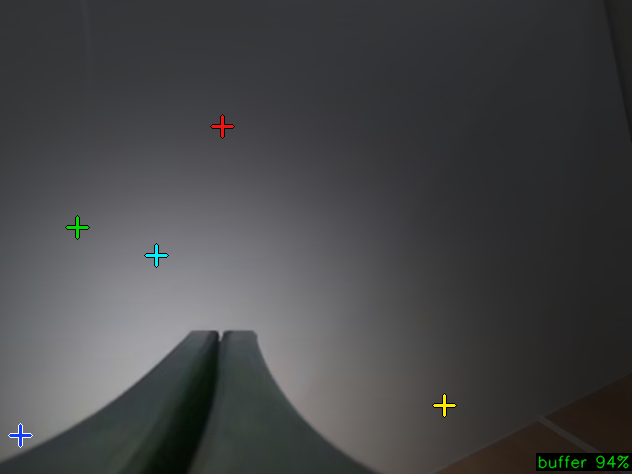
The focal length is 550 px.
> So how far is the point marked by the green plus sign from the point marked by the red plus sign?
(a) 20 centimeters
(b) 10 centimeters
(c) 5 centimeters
(a) 20 centimeters
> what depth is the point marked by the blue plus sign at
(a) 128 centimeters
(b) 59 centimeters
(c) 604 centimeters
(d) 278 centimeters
(b) 59 centimeters
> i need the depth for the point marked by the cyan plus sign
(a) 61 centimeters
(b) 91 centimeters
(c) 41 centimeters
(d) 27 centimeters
(a) 61 centimeters
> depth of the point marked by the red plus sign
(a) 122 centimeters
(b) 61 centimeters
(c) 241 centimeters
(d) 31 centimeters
(b) 61 centimeters
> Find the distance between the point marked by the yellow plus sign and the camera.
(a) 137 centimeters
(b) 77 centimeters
(b) 77 centimeters
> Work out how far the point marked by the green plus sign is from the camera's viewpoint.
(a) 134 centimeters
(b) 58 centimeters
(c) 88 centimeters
(b) 58 centimeters
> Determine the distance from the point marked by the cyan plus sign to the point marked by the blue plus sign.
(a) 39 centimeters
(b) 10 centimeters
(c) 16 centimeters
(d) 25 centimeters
(d) 25 centimeters
